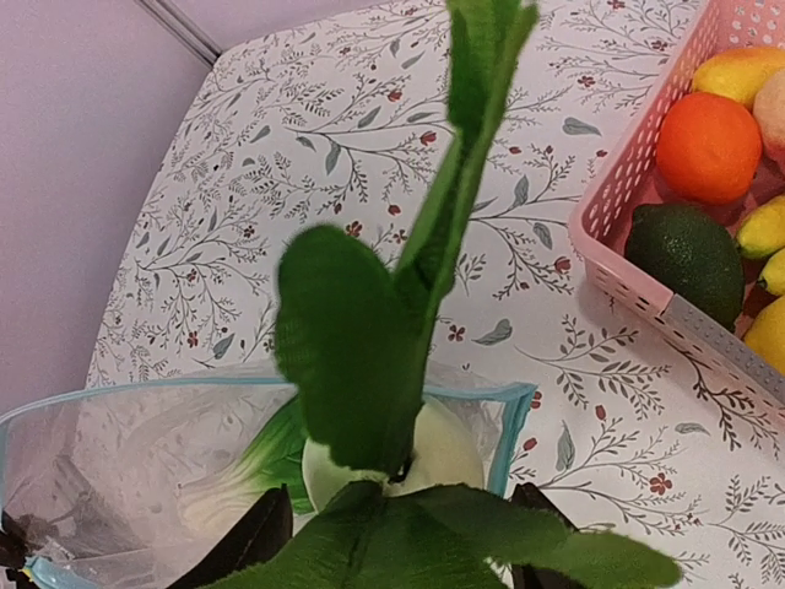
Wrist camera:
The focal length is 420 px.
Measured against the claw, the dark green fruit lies right.
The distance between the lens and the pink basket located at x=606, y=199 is 21 centimetres.
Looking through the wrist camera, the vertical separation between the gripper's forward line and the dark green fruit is 3 centimetres up.
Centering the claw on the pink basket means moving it 12 centimetres right and 5 centimetres up.
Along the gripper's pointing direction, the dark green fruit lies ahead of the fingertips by 12 centimetres.
